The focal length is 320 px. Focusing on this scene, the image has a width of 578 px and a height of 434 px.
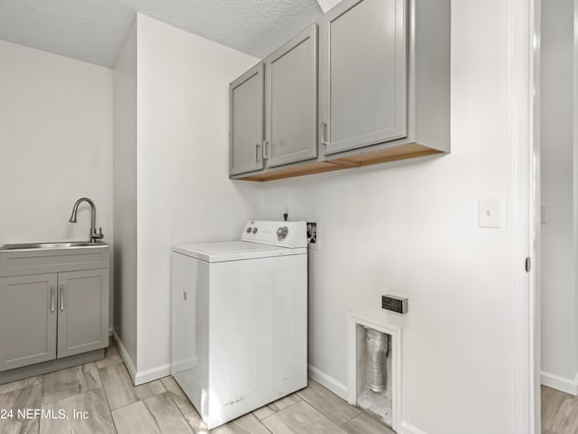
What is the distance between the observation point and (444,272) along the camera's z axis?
4.71 ft

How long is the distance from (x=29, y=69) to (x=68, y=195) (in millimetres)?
1041

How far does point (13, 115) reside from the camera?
2605mm

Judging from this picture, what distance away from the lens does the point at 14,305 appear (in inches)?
86.0

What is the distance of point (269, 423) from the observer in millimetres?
1734

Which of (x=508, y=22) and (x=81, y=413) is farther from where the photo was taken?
(x=81, y=413)

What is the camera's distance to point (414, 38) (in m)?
1.24

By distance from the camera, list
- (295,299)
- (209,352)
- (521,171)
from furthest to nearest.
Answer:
(295,299), (209,352), (521,171)

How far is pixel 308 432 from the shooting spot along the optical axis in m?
1.65

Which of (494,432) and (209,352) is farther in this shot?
(209,352)

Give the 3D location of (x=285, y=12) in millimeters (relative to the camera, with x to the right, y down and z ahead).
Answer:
(-18, -1351, 2106)

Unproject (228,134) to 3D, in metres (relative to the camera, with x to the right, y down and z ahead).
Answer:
(-0.48, -0.65, 2.55)

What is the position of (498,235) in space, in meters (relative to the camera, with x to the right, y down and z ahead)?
(0.85, 0.07, 1.26)

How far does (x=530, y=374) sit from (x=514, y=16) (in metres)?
1.41

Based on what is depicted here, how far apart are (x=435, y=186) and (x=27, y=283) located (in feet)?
8.62

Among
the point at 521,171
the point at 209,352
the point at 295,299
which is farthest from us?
the point at 295,299

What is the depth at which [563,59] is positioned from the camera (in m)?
1.99

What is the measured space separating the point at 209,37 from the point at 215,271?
181cm

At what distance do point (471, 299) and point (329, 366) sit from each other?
108 cm

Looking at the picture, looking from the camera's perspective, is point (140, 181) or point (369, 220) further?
point (140, 181)

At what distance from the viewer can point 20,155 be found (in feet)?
8.62

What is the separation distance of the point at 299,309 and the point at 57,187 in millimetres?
2297

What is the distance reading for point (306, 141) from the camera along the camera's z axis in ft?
5.82
